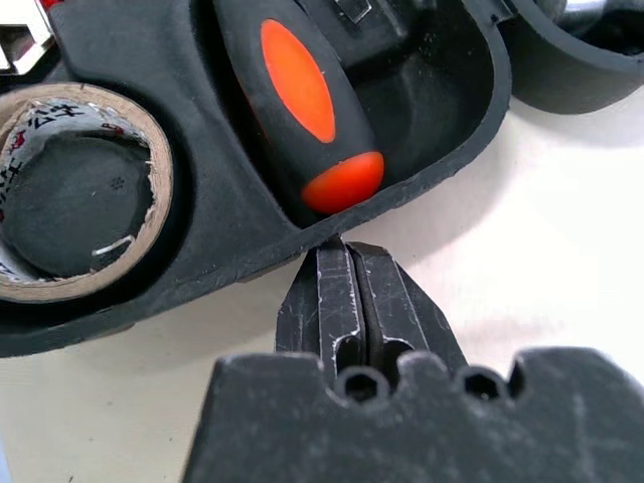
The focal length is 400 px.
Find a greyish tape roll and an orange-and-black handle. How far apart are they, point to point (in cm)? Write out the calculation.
Greyish tape roll: at (34, 113), depth ≈ 10.4 cm
Orange-and-black handle: at (305, 105), depth ≈ 9.8 cm
Difference across the image ≈ 7.1 cm
Depth difference = 10.4 - 9.8 = 0.6 cm
Total distance = sqrt(difference across the image^2 + depth difference^2) = sqrt(7.1^2 + 0.6^2) = 7.1 cm
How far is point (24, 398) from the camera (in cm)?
11.0
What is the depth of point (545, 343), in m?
0.116
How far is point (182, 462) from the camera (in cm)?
10.7
